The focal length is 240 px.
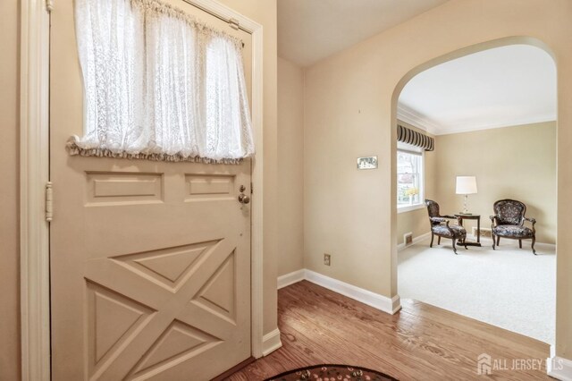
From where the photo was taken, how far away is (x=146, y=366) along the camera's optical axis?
117 centimetres

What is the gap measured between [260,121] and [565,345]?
2.30 metres

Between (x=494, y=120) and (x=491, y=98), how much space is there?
1.53 meters

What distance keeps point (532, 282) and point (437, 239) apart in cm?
223

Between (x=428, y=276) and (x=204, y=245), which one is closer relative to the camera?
(x=204, y=245)

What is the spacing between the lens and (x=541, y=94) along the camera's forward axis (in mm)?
3477

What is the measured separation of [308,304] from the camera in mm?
2301

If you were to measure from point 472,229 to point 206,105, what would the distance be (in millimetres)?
6239

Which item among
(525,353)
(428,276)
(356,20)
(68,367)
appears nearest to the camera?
(68,367)

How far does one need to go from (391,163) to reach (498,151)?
4.54 m

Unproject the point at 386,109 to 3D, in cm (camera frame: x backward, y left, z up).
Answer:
(-216, -92, 74)

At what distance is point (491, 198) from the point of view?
5051 mm

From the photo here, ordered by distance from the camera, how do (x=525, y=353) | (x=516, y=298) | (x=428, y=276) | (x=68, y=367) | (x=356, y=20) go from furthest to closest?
(x=428, y=276) > (x=516, y=298) > (x=356, y=20) > (x=525, y=353) > (x=68, y=367)

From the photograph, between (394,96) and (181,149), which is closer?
(181,149)

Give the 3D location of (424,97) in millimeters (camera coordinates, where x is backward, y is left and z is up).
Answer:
(-3738, -2207, 1469)

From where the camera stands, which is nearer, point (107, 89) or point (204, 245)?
point (107, 89)

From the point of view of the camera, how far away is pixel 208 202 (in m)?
1.36

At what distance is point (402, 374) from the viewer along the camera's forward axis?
1.45 metres

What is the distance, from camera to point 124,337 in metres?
1.11

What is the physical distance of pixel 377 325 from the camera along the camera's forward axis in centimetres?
196

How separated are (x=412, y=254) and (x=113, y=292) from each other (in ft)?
14.0

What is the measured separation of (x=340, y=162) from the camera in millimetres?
2557

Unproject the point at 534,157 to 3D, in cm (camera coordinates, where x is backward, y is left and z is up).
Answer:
(-458, -485, 64)
